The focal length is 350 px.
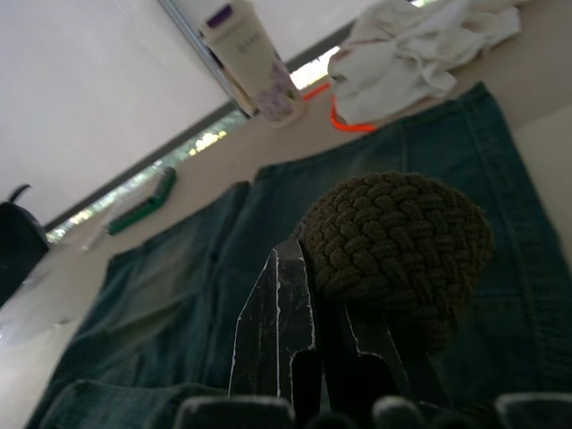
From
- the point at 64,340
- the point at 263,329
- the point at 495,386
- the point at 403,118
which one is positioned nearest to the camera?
the point at 263,329

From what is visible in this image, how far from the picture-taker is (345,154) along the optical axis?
0.369m

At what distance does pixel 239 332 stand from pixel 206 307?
0.846 feet

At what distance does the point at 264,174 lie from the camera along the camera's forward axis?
43.6cm

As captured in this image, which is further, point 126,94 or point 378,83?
point 126,94

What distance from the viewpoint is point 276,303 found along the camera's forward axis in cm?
6.4

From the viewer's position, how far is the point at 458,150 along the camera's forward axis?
0.916 feet

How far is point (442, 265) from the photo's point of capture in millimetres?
67

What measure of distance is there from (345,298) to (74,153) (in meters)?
1.149

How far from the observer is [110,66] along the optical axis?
2.806ft

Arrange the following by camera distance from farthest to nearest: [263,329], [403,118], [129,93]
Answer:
1. [129,93]
2. [403,118]
3. [263,329]

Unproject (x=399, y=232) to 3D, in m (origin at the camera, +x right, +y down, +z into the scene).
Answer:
(0.022, 0.003, 0.069)

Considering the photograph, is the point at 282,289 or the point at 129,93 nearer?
the point at 282,289

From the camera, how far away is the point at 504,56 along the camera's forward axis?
0.339 meters

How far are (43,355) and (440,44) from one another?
658mm

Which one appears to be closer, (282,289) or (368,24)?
(282,289)

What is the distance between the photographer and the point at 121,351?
0.361m

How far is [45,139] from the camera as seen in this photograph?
988 millimetres

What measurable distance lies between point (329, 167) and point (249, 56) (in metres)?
0.230

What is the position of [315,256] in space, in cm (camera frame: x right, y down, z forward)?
(0.6, 0.9, 7.6)

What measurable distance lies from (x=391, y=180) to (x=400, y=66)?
0.373 m

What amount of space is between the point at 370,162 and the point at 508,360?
211 millimetres

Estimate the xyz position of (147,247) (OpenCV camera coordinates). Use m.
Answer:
(-0.212, 0.048, 0.528)
